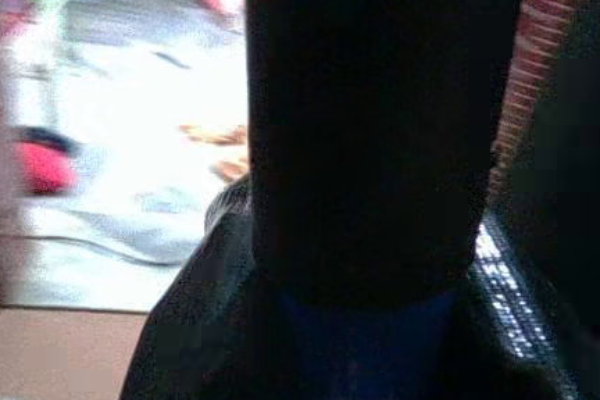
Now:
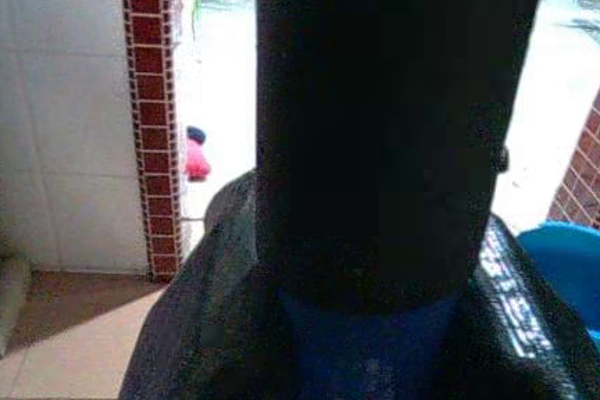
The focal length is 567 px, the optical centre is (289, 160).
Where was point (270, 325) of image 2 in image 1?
on the gripper
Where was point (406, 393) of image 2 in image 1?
on the gripper
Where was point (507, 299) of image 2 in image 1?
on the gripper
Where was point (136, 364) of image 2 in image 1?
on the gripper
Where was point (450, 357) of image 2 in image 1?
on the gripper
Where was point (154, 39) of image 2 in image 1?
out of view
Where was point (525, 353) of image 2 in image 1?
on the gripper
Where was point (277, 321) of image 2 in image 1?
on the gripper
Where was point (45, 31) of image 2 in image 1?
out of view
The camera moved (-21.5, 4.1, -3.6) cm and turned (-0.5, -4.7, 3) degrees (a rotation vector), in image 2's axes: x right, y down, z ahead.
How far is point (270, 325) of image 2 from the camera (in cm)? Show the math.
In image 1: it moves with the camera, so can't triangulate
Estimated depth ≈ 6.0 cm
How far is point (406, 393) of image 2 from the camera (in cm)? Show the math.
In image 1: it moves with the camera, so can't triangulate
Estimated depth ≈ 6.5 cm
